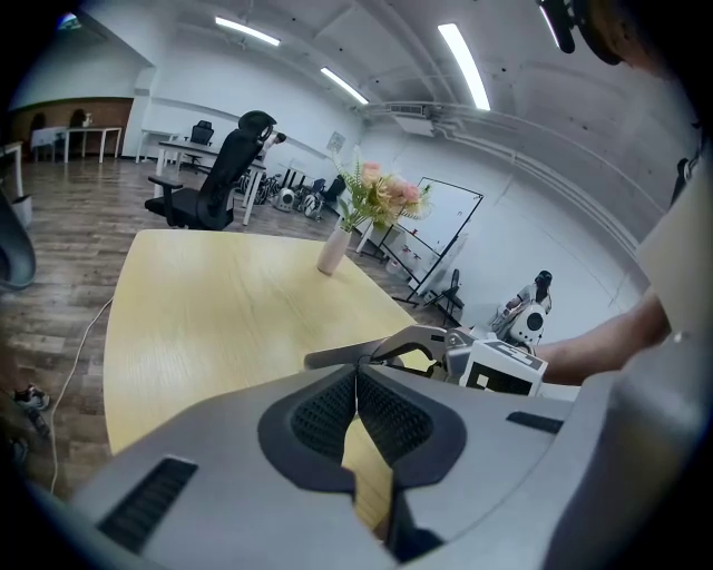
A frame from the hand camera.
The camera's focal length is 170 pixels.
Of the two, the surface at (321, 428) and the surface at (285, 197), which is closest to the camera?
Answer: the surface at (321, 428)
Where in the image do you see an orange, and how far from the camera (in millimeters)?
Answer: not in frame
